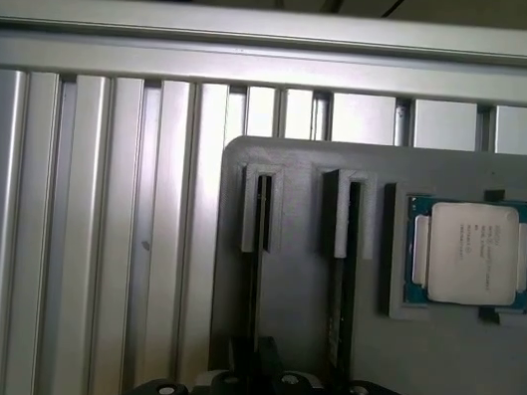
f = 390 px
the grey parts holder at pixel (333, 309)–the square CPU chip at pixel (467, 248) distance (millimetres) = 61
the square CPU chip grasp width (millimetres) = 51
